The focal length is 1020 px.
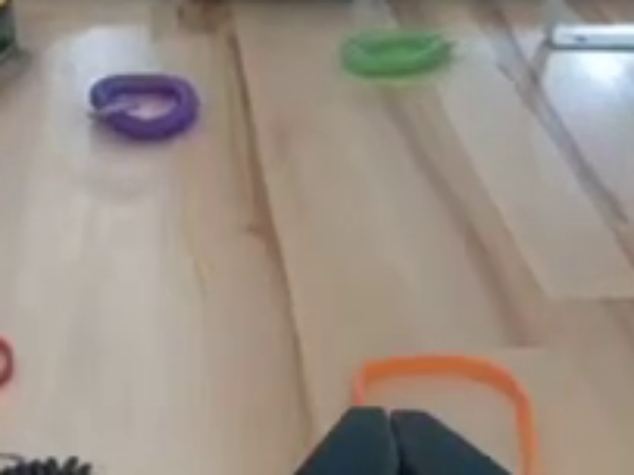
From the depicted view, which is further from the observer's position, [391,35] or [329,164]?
[391,35]

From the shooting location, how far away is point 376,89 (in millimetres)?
507

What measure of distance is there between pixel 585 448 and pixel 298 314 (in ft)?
0.345

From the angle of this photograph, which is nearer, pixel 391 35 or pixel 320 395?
pixel 320 395

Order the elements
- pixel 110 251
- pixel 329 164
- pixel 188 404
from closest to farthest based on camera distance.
pixel 188 404, pixel 110 251, pixel 329 164

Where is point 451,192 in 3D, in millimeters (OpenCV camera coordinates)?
(56, -19, 427)

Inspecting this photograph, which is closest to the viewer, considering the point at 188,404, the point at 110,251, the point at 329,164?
the point at 188,404

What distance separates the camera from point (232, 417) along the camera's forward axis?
12.03 inches

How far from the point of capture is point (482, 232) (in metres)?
0.403

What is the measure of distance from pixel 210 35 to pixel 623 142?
8.63 inches

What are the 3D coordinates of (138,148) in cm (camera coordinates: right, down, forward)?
(-7.7, -3.8, 43.7)

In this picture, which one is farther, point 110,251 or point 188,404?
point 110,251

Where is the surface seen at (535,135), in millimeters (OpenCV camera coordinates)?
(102, -47, 478)

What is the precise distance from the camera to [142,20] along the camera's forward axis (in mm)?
555

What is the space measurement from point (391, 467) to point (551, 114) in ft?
1.417

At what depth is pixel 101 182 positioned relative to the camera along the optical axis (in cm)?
41.2

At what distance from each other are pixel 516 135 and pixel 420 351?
0.172 meters

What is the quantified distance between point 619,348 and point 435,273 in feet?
0.234

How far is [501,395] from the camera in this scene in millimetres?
324

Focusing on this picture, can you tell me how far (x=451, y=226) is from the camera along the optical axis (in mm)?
406

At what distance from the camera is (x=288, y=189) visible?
0.419 m

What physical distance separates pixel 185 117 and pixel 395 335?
0.546ft

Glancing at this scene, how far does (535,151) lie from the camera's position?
46.3 cm
